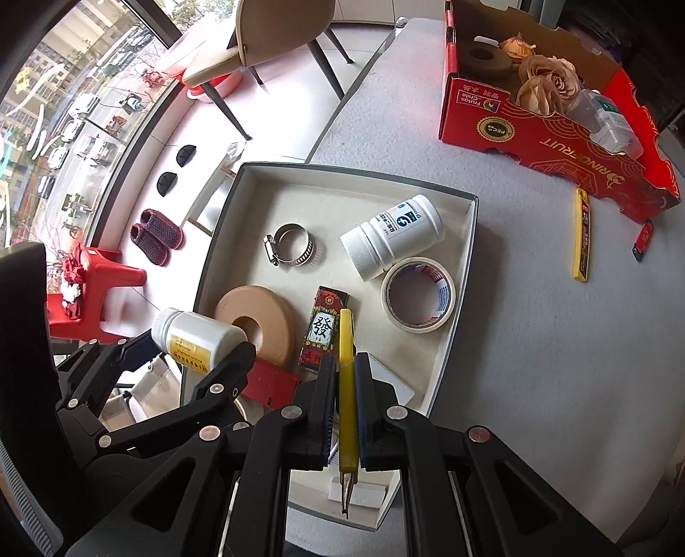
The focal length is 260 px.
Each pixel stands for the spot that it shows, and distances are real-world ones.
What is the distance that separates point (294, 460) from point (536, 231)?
9.60 inches

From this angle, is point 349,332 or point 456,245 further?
point 456,245

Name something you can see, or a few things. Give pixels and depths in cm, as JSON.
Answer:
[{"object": "printed pack", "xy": [324, 332], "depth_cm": 19.4}, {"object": "yellow knife", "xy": [345, 386], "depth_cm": 10.5}]

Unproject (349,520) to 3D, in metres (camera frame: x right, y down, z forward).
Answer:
(0.003, 0.190, 0.159)

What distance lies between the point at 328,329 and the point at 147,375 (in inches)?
26.40

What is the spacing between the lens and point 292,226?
20.9 centimetres

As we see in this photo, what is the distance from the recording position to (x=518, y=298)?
0.605ft

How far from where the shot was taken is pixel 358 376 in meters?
0.100

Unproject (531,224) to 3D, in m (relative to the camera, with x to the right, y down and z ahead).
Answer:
(0.165, -0.061, 0.188)

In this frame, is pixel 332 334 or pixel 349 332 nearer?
pixel 349 332

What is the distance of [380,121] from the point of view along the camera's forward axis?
220 mm

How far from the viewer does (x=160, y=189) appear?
666 millimetres

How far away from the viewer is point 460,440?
6.6 centimetres

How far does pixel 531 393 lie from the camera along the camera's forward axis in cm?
17.3

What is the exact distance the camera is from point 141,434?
6.9cm

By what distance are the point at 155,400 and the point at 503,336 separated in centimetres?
80.3

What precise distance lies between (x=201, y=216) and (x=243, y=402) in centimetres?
90.8

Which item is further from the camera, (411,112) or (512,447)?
(411,112)
